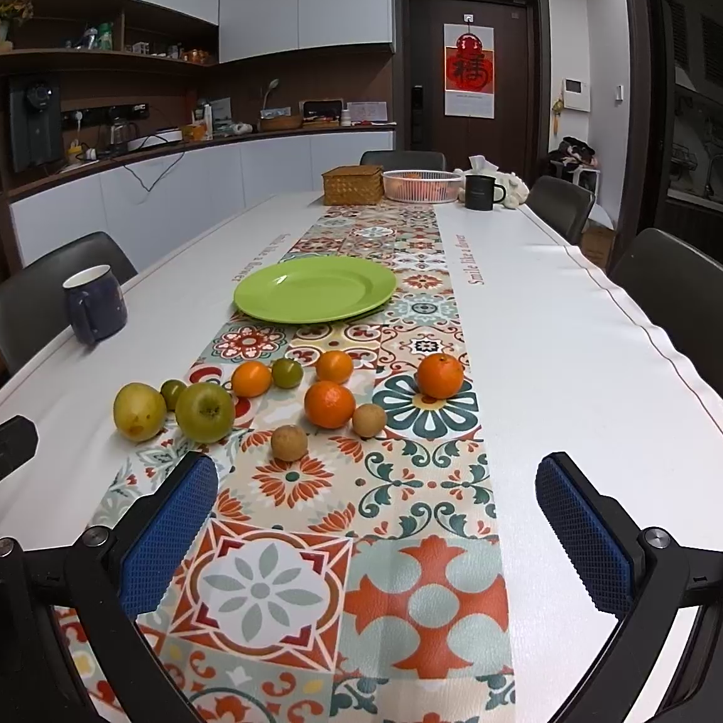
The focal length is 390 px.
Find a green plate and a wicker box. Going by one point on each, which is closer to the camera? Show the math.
Green plate: at (320, 288), depth ≈ 52.9 cm
Wicker box: at (345, 185), depth ≈ 103.1 cm
Comparison: 52.9 < 103.1
Closer to the camera: green plate
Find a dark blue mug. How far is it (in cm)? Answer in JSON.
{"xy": [97, 310], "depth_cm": 40.7}
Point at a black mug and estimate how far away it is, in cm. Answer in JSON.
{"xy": [481, 188], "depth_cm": 97.9}
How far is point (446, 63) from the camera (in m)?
1.99
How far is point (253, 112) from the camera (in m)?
2.07
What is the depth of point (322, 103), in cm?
199.2
